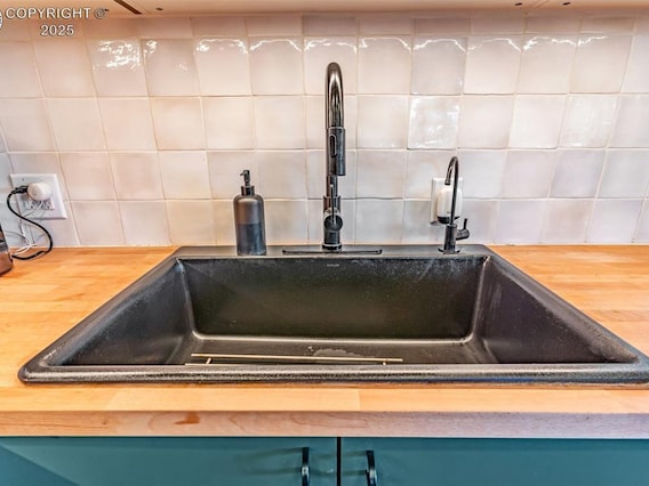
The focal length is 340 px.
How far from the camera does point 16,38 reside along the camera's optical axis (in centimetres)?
79

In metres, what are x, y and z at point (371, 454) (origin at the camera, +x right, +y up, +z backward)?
(0.06, -0.25, -0.40)

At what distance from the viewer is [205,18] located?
0.77 meters

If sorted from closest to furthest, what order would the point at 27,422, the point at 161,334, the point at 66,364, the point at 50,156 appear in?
1. the point at 27,422
2. the point at 66,364
3. the point at 161,334
4. the point at 50,156

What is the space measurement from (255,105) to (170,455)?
71cm

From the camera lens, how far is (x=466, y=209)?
0.88 m

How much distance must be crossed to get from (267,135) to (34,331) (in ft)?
1.93

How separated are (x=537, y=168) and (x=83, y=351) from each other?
3.27 feet

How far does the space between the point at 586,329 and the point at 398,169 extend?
0.51 metres

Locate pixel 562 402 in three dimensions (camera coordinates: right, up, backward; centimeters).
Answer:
(26, -17, -37)

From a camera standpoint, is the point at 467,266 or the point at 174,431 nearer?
the point at 174,431

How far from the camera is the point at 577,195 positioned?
2.82 feet

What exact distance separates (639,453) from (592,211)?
656 millimetres

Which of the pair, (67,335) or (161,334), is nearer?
(67,335)

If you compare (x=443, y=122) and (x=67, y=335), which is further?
(x=443, y=122)

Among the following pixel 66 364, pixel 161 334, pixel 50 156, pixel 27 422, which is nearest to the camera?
pixel 27 422

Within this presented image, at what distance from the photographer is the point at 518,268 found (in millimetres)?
734

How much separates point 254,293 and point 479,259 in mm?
534

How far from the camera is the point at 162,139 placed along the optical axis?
85cm

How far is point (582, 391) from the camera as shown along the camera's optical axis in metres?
0.39

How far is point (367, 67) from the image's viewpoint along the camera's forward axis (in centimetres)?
79

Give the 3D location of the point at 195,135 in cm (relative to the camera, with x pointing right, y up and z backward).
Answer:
(-31, 26, -84)

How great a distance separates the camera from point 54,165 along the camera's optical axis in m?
0.87
